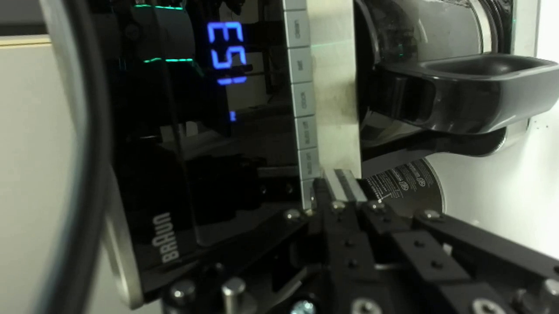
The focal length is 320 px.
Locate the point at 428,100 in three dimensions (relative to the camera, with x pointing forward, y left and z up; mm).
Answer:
(174, -80, 32)

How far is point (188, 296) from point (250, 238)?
0.03 metres

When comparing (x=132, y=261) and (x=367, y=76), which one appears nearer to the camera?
(x=132, y=261)

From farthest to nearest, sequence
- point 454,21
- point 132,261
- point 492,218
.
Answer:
point 492,218
point 454,21
point 132,261

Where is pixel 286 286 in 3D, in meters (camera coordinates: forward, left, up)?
(0.116, -0.002, -0.047)

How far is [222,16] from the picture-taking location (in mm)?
134

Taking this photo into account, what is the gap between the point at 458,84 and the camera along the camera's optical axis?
16.3cm

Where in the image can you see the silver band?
(336,87)

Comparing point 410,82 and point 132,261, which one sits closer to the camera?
point 132,261

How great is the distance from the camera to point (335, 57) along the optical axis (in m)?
0.17

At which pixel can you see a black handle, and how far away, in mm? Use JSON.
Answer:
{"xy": [476, 96], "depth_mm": 162}

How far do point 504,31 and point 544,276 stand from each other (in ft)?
0.81

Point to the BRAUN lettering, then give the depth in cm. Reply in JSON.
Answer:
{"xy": [165, 237], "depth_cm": 13.4}

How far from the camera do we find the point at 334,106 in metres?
0.17

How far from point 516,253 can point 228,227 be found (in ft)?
0.36

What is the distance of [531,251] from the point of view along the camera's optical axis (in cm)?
10.4

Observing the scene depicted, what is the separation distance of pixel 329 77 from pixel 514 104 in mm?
98

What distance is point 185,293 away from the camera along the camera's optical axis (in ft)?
0.27

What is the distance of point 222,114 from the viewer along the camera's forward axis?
0.14 meters

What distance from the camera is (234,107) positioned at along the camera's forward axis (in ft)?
0.47
